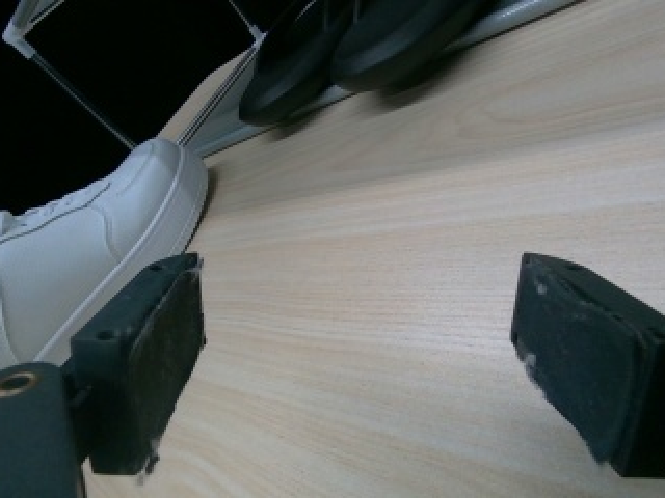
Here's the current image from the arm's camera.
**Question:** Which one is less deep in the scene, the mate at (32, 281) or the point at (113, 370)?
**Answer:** the point at (113, 370)

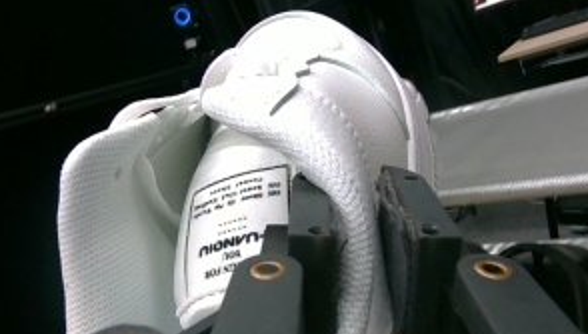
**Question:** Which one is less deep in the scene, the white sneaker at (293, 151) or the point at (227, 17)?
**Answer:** the white sneaker at (293, 151)

